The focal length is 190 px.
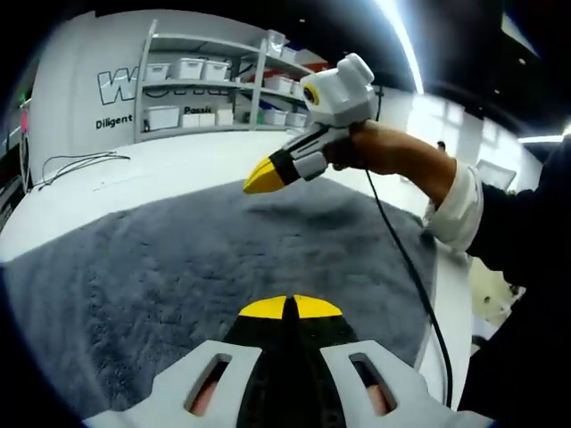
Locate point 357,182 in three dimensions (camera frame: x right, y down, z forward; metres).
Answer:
(0.164, -0.075, 0.429)

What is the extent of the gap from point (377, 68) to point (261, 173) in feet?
18.137

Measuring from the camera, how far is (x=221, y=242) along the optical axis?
7.06 inches

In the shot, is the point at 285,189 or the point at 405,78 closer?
the point at 285,189

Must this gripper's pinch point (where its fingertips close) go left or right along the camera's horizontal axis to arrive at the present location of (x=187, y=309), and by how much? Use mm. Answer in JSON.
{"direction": "left", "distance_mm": 71}

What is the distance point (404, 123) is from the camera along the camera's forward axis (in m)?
4.313

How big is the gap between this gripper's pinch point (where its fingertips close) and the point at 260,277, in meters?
0.037

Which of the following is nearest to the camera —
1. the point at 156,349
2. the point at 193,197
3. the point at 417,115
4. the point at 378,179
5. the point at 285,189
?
the point at 156,349

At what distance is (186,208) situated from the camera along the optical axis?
215 millimetres

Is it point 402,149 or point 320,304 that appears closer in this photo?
point 320,304

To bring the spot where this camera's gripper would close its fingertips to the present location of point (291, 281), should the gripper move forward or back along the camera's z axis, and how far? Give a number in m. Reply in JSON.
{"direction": "forward", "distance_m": 0.033}

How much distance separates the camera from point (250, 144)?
55.2cm

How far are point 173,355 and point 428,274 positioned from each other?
0.283 meters

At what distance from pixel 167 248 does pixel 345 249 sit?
191mm

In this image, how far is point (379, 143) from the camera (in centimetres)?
18.6

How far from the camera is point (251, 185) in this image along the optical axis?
0.216 meters

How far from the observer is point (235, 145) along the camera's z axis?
20.33 inches

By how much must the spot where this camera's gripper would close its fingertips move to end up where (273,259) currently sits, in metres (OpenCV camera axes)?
(-0.012, -0.007, 0.052)

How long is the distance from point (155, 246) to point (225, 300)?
0.307 ft

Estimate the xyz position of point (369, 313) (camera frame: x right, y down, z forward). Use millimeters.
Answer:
(71, 87, 138)

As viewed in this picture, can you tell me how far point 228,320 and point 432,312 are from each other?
0.195 meters

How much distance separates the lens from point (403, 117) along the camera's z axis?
4.261 m

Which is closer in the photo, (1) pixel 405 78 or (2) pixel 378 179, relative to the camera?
(2) pixel 378 179

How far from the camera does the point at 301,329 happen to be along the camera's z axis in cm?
7.3

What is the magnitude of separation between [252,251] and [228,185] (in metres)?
0.147

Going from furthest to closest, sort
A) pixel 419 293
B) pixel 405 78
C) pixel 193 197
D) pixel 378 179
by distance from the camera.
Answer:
pixel 405 78, pixel 378 179, pixel 193 197, pixel 419 293

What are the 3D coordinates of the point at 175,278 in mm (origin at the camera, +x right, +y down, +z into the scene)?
(-94, 54, 131)
